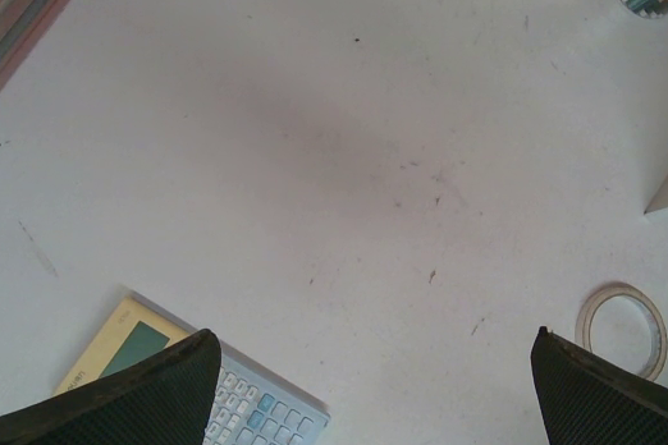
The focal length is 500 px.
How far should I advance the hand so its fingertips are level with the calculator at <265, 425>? About 6.3 centimeters.
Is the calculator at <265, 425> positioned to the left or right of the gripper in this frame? Left.
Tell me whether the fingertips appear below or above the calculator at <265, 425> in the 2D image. Above.
